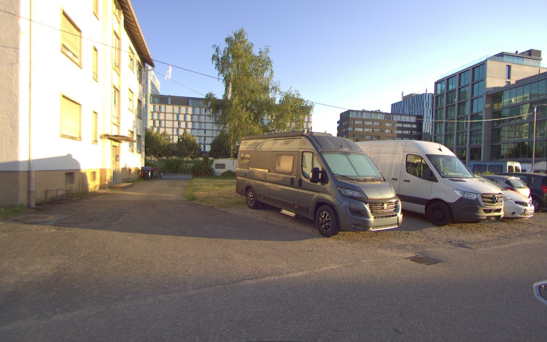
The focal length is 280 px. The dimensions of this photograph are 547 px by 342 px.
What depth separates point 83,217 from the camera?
21.0 feet

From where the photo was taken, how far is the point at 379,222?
20.5 ft

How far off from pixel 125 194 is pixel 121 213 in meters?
4.53

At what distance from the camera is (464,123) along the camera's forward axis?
65883 millimetres

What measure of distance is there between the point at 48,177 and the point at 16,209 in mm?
2689

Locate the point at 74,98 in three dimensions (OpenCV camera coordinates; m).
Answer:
(-7.69, -2.74, 10.72)

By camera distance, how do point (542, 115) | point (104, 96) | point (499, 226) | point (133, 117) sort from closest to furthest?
1. point (499, 226)
2. point (104, 96)
3. point (133, 117)
4. point (542, 115)

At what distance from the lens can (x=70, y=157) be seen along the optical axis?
10.6 metres

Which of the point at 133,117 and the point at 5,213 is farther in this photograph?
the point at 133,117

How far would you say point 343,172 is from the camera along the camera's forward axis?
6.77m

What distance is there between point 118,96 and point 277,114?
1200 centimetres

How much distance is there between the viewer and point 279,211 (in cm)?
926

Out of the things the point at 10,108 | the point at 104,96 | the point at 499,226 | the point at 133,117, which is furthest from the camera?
the point at 133,117

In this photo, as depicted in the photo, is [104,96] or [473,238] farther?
[104,96]

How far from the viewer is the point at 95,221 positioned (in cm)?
615

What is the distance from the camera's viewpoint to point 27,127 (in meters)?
7.71

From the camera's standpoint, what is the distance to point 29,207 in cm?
709

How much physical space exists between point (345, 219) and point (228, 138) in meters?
19.4

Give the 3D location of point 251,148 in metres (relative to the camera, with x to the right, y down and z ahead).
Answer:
(-0.85, -0.85, 9.92)

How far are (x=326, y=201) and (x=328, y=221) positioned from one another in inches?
24.8

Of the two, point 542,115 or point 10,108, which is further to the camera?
point 542,115

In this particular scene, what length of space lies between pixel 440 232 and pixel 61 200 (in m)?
10.9

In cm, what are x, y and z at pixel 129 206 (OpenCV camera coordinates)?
(-431, 94, 830)
